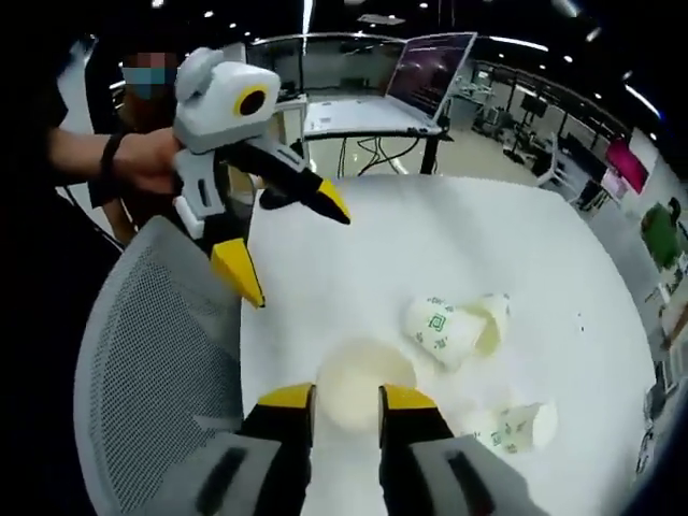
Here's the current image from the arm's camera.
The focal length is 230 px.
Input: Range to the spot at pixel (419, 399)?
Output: ~0.09 m
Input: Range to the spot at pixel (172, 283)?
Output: ~0.21 m
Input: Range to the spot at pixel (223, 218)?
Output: ~0.13 m
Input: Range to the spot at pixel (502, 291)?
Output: ~0.31 m
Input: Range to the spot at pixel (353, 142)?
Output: ~2.44 m
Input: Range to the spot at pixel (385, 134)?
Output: ~0.36 m
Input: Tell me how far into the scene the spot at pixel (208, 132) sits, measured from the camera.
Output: ~0.11 m
